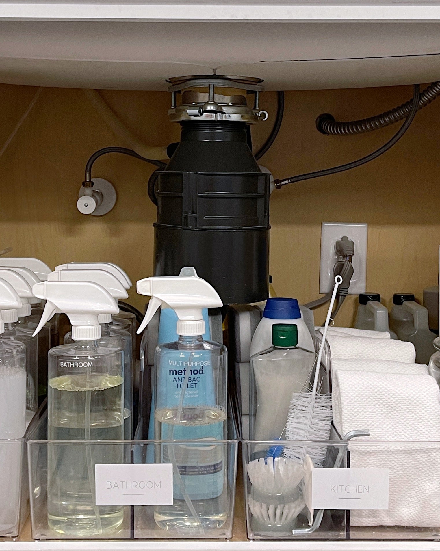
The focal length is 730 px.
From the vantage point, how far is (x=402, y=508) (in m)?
0.76

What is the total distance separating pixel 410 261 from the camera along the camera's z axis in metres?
1.30

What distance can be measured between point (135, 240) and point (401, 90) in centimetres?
54

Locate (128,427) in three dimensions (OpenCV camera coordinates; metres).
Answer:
(-0.10, 0.16, 0.82)

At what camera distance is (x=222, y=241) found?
92 centimetres

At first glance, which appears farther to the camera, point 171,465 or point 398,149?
point 398,149

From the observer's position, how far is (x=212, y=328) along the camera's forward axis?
957mm

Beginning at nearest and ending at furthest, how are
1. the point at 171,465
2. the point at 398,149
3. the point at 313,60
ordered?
the point at 171,465 → the point at 313,60 → the point at 398,149

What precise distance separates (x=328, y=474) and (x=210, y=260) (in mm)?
307

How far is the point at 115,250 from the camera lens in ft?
4.24

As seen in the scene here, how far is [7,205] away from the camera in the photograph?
4.21ft

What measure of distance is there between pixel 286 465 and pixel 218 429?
0.25 feet

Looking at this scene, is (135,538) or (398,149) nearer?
(135,538)

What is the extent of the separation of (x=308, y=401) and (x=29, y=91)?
30.4 inches

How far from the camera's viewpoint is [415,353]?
969 millimetres

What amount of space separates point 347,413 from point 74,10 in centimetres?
50

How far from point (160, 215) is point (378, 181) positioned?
1.58ft

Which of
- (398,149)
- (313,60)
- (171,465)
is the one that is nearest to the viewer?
(171,465)

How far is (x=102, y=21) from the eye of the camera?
807 millimetres

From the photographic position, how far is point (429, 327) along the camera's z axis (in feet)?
4.02

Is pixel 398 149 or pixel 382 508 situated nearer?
pixel 382 508

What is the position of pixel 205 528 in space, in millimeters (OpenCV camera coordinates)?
(-15, 252, 760)

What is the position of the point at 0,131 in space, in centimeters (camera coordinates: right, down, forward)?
(-38, -25, 127)
